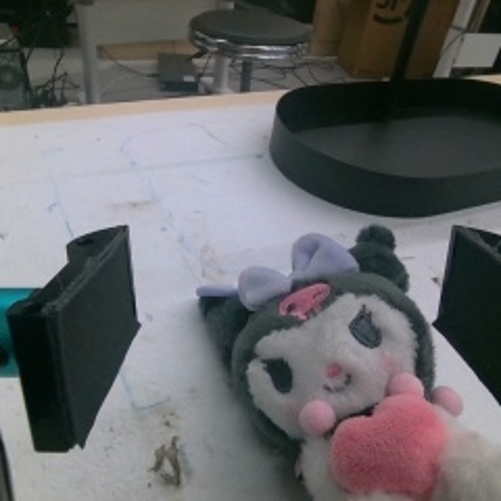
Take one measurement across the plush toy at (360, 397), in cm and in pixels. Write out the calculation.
Physical size: about 5.8 cm
Edge pixels: (276, 446), (433, 355)
Size in the image = sqrt((433 - 276)^2 + (446 - 355)^2) = 181 px
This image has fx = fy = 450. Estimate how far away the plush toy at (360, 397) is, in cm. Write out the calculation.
Depth = focal length * physical size / size in the image = 450 * 5.8 / 181 = 14.4 cm
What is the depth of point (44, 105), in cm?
173.8
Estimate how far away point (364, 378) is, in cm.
13.3
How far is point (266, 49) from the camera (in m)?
1.074
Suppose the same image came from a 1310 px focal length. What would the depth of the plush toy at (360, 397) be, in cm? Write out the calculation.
Depth = focal length * physical size / size in the image = 1310 * 5.8 / 181 = 42.0 cm
